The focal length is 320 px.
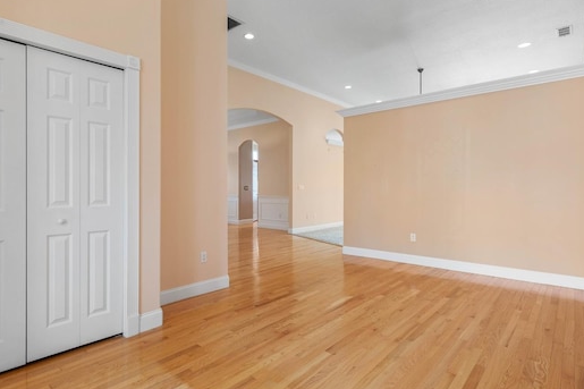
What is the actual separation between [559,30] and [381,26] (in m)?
2.54

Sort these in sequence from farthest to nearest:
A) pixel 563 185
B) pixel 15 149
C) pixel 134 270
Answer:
pixel 563 185, pixel 134 270, pixel 15 149

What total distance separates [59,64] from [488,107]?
4764 millimetres

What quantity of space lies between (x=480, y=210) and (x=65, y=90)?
15.8 ft

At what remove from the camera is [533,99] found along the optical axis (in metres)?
4.09

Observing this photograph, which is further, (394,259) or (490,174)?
(394,259)

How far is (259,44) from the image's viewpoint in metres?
5.34

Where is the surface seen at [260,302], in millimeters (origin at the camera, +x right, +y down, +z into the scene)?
(-331, 1086, 3234)

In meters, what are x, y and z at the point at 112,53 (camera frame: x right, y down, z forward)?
(-1.34, -1.05, 2.27)

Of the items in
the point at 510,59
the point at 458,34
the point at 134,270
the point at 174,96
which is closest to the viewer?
the point at 134,270

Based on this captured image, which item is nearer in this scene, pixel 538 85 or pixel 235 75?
pixel 538 85

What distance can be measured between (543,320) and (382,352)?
1.68 meters

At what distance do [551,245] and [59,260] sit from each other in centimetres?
504

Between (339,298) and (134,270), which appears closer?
(134,270)

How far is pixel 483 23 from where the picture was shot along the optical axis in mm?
4652

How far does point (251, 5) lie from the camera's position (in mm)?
4203

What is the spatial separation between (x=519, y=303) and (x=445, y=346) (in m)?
1.48

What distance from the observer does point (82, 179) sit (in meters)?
2.18

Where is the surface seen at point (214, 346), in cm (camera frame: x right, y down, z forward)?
(-57, 111, 232)

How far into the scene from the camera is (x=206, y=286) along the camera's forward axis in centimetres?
346

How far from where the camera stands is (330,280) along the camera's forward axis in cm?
404

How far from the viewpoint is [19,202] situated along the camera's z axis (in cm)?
191

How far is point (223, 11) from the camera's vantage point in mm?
3602
